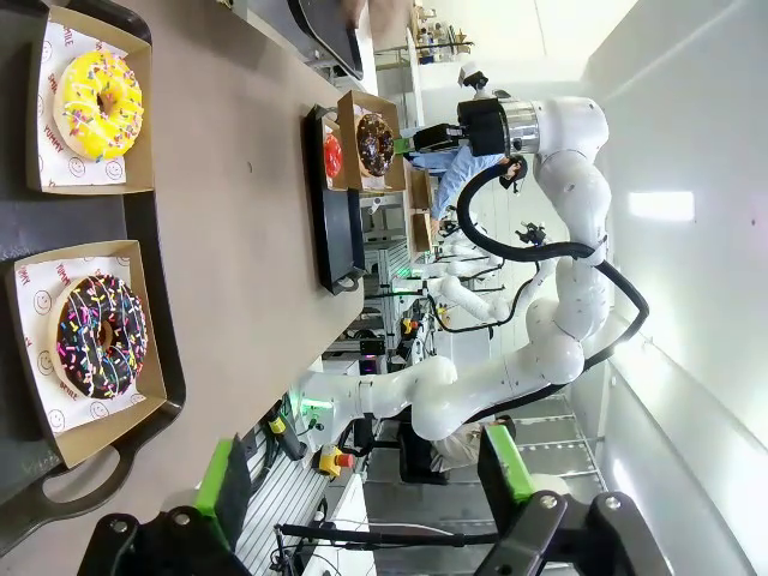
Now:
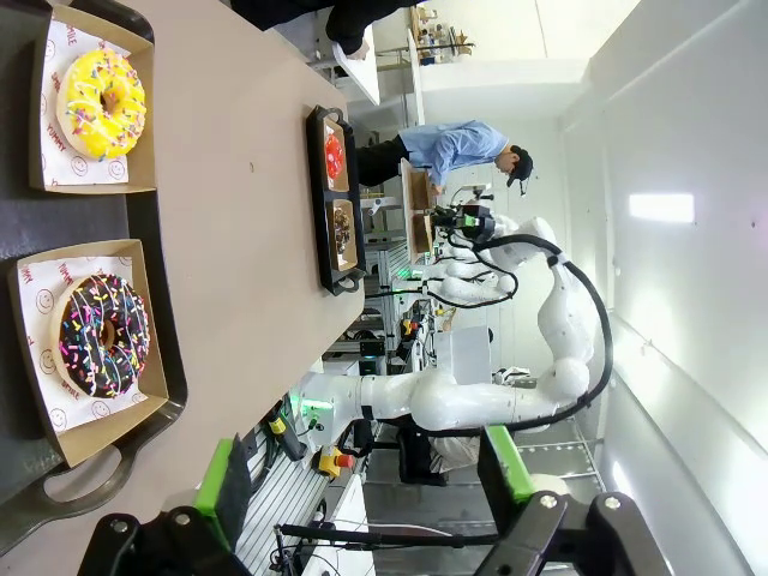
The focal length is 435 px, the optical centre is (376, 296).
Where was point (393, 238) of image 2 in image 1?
[392, 237]
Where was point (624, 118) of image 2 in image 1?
[623, 116]
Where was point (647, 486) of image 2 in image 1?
[648, 484]
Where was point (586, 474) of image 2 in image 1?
[587, 472]
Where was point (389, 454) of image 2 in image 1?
[389, 453]
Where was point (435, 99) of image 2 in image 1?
[434, 97]
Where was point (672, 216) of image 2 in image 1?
[672, 214]
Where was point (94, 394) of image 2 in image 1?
[92, 395]
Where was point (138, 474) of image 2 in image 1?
[137, 474]
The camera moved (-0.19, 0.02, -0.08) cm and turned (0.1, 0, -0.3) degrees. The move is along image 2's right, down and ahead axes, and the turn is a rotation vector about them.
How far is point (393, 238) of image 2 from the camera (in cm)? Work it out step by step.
Same point in image 1: (392, 237)
Lens distortion: small
Without the rotation = (392, 237) rotated by (-0.1, 0, 0.3) degrees = (392, 238)
Disparity in x = 392 - 393 = -1 px, too small to triangulate
Depth ≈ 291.9 cm
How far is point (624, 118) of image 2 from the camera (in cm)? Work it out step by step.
Same point in image 1: (623, 116)
Lens distortion: too large to triangulate
Depth ≈ 321.7 cm
